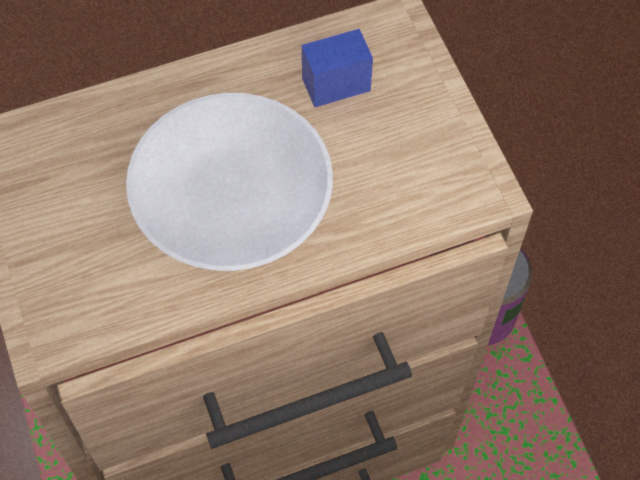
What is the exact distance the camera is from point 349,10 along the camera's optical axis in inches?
31.88

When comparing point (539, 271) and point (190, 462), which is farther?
point (539, 271)

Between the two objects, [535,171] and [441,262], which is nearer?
[441,262]

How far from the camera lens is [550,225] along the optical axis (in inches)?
79.20

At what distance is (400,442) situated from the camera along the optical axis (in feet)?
3.402

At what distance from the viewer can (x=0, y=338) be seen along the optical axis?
1.912 metres

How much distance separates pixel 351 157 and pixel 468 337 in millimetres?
187

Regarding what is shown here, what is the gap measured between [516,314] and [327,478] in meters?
0.266

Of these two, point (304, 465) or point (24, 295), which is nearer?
point (24, 295)

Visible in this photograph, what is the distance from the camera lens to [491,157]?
2.475ft

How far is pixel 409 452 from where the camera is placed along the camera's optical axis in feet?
3.533

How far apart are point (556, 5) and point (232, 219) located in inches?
64.76

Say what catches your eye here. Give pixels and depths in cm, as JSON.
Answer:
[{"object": "bowl", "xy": [229, 181], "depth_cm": 74.1}]

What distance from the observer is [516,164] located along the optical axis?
2068 mm

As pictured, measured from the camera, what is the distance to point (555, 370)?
1.889 metres

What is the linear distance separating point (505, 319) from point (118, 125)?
0.530 m

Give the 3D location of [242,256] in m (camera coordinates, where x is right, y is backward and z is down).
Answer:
(-0.047, -0.709, 0.010)

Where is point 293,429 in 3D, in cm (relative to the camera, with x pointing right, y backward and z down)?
(-2.0, -89.6, 14.5)
